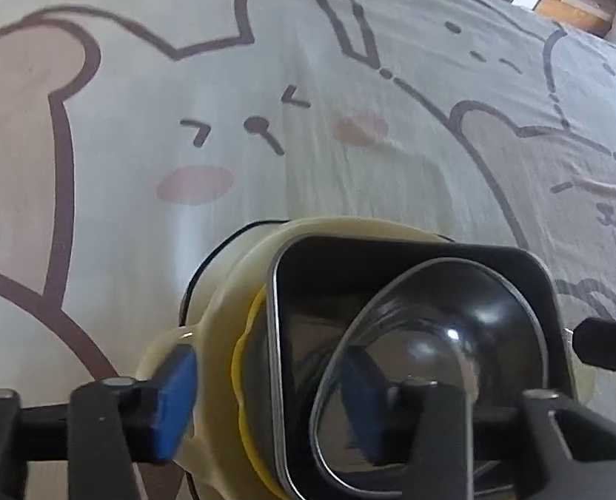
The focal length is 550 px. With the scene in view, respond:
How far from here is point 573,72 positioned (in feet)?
1.96

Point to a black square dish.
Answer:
[334,271]

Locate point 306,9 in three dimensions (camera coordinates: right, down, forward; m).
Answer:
(0.001, -0.220, 0.474)

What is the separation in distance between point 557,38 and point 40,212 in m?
0.65

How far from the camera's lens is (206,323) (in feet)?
0.71

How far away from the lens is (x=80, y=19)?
0.38m

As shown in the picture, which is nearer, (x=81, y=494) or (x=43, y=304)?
(x=81, y=494)

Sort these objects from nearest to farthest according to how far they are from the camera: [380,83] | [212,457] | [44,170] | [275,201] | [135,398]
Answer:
[135,398] → [212,457] → [44,170] → [275,201] → [380,83]

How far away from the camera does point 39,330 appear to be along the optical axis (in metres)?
0.25

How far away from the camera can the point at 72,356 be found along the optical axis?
25.3 cm

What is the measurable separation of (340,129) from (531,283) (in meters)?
0.22

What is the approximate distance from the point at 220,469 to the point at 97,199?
7.15 inches

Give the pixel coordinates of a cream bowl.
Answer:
(228, 282)

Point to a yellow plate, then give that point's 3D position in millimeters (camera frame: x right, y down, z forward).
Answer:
(238, 390), at (-26, 53, 205)

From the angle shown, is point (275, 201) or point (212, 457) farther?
point (275, 201)

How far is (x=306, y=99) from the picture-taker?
40.6 cm

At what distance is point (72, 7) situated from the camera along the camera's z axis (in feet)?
1.26

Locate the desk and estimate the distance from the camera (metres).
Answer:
[124, 105], 0.348 metres

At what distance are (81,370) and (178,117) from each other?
184 millimetres

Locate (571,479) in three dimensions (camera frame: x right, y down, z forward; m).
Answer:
(0.037, 0.032, 0.066)

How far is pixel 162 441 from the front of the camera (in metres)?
0.09

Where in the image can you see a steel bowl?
[428, 342]
